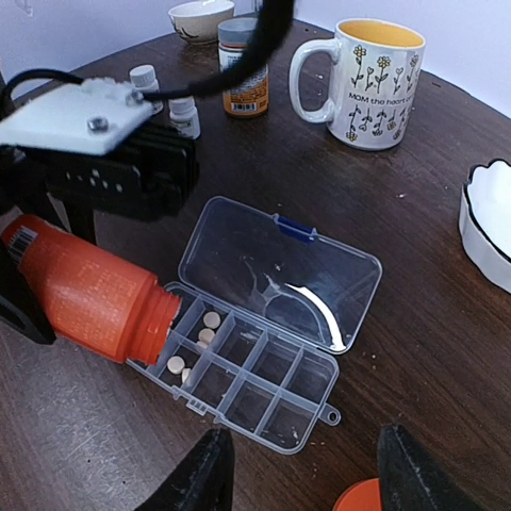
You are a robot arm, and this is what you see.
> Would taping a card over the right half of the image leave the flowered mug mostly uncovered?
no
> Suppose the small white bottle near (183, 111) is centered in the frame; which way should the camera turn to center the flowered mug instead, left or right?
right
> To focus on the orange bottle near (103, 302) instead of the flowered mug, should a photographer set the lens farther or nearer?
nearer
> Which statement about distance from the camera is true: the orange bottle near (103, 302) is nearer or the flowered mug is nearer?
the orange bottle is nearer
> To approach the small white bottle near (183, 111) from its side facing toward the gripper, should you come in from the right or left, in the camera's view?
right
